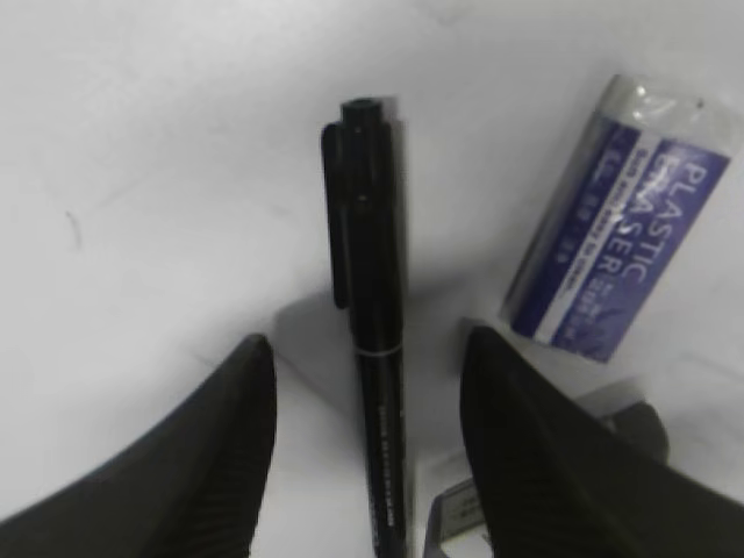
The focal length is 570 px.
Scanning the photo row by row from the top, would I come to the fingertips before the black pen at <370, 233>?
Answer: no
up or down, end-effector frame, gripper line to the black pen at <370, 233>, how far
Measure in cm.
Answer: up: 3.5 centimetres
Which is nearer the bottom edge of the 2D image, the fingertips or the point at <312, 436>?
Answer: the point at <312, 436>
